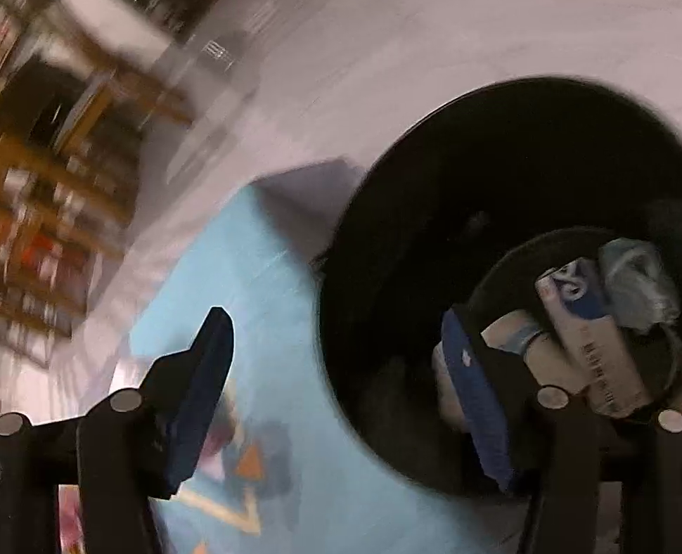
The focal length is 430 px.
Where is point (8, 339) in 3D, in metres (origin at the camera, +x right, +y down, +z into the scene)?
(-1.570, 0.375, 1.602)

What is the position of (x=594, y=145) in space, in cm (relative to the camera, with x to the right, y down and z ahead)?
(14.8, -7.1, 21.2)

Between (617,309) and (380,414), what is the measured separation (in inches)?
7.16

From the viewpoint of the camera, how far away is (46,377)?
1702mm

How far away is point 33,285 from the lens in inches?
56.14

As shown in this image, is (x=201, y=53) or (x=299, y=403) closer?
(x=299, y=403)

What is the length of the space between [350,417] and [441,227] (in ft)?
0.500

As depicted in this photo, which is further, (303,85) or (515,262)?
(303,85)

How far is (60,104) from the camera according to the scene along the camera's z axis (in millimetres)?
1730

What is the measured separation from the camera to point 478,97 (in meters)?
0.221

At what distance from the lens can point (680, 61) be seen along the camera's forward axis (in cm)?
44.4

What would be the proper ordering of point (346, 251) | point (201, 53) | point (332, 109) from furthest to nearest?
point (201, 53) > point (332, 109) > point (346, 251)

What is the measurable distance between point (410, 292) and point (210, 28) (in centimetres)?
262.2

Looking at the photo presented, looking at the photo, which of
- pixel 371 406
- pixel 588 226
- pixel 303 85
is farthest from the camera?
pixel 303 85

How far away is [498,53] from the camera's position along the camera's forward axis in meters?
0.702

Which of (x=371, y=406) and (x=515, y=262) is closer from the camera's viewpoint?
(x=371, y=406)

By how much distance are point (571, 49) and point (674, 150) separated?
1.980 feet

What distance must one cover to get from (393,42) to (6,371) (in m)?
3.335

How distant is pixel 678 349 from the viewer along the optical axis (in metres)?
0.215

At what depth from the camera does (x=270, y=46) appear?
4.716 ft

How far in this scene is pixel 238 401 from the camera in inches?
12.06

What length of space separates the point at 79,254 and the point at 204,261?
1866 millimetres

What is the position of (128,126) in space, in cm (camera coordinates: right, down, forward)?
(-115.6, -76.9, 202.8)
